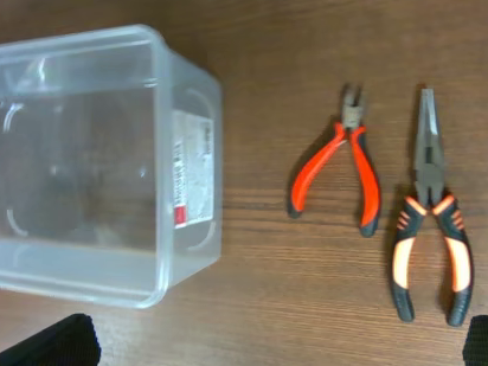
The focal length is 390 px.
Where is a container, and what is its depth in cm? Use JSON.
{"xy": [63, 129], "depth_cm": 40.5}
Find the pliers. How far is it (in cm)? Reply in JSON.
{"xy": [434, 200], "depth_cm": 26.8}
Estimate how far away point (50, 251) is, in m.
0.391
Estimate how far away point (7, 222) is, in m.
0.444
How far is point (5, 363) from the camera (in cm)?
6.7
